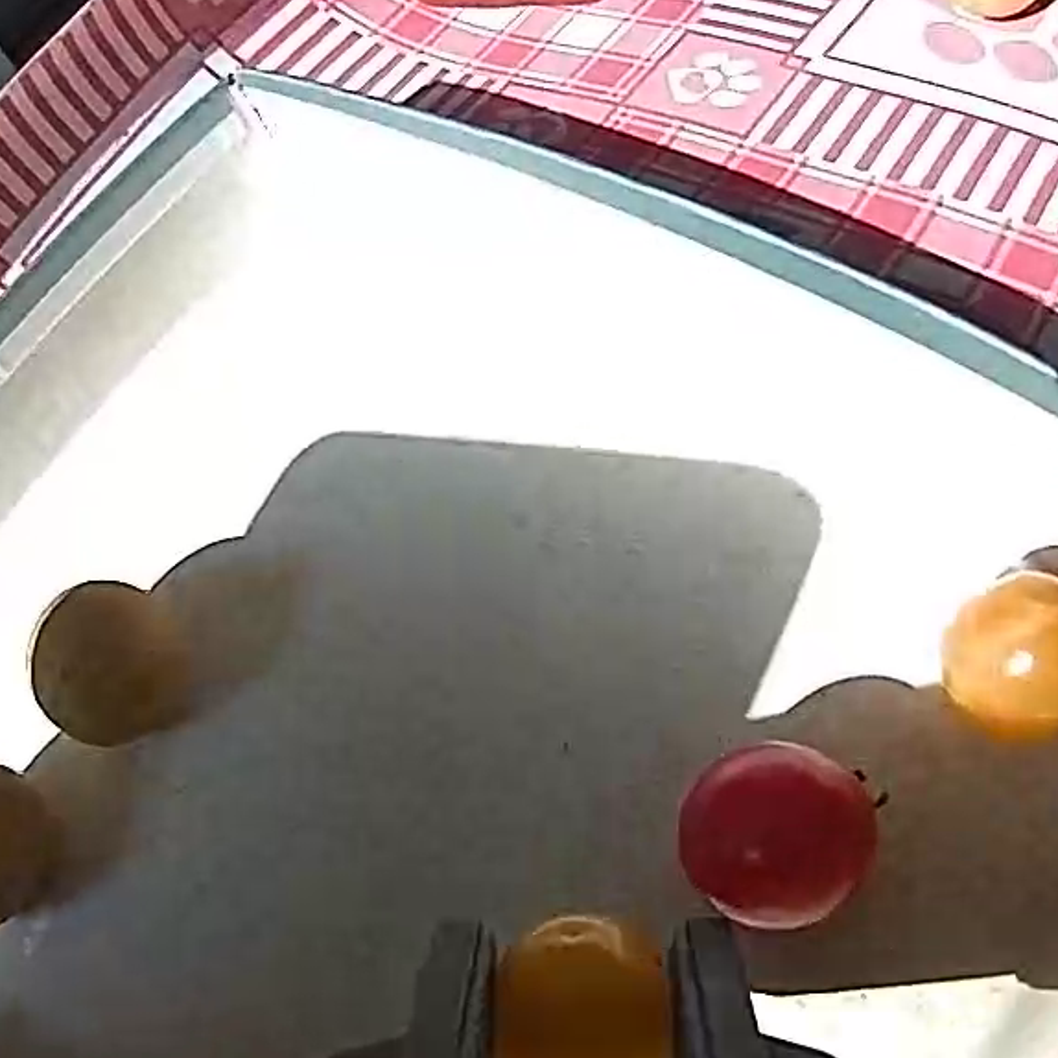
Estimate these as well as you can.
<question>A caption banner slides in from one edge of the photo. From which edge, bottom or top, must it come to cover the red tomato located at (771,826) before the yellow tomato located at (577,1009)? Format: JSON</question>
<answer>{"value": "top"}</answer>
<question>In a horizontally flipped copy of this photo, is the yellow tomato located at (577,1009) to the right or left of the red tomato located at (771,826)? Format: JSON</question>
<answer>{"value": "right"}</answer>
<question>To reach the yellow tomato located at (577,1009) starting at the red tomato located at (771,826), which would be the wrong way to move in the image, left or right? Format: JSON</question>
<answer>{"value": "right"}</answer>
